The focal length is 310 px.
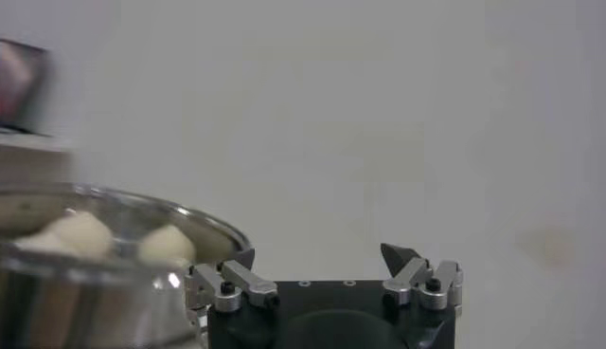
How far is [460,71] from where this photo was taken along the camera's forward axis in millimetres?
590

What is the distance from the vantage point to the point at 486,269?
55.2 centimetres

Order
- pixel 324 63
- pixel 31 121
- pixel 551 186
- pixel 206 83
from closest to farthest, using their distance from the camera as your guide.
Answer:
pixel 551 186 < pixel 324 63 < pixel 206 83 < pixel 31 121

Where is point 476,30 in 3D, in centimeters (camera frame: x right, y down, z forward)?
(32.7, -28.4, 58.9)

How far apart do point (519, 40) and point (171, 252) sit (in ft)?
2.28

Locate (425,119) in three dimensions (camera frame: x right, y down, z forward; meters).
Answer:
(0.230, -0.115, 0.596)

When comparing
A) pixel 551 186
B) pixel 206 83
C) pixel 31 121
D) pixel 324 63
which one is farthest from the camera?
pixel 31 121

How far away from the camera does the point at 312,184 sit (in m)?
0.66

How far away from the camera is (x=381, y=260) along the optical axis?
0.60 meters

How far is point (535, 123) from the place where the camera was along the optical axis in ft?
1.78

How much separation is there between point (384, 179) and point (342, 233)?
0.14 metres

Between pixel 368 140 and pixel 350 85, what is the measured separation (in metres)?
0.13

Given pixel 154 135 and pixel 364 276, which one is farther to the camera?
pixel 154 135

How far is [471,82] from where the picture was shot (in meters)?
0.58

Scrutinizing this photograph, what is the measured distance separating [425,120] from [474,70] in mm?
129

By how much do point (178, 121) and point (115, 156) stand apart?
0.21m

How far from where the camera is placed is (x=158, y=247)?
0.44 meters

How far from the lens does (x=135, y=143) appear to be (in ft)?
2.63

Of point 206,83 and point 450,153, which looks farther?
point 206,83

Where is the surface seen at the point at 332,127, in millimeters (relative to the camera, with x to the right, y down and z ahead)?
(58, -111, 660)

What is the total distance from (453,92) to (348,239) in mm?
344

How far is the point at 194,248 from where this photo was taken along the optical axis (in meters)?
0.46

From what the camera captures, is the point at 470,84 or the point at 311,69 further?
the point at 311,69
